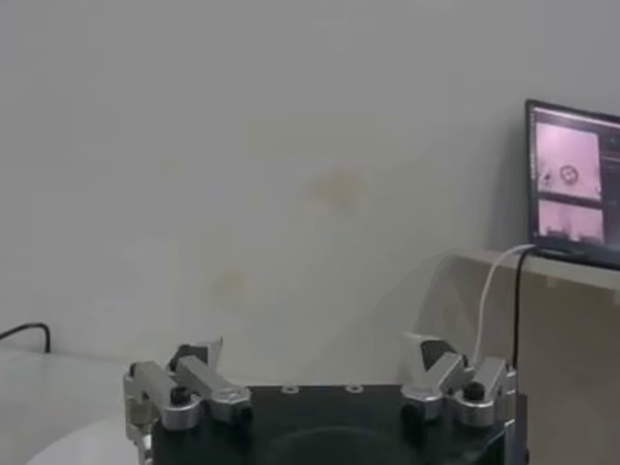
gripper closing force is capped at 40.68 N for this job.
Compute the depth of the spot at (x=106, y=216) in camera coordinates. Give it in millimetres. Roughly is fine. 673 mm
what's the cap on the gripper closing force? 40.68 N
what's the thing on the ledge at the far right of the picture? it's a laptop with its screen on.
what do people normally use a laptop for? computer work, browsing and viewing things
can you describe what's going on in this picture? a robot gripper with two metal-linked fingers held apart is facing a plain, pale wall with a couple of faint brownish stains. off to the right there's a screen switched on sitting on a ledge, with a white and a black cable hanging down near it. nothing is being held between the fingers.
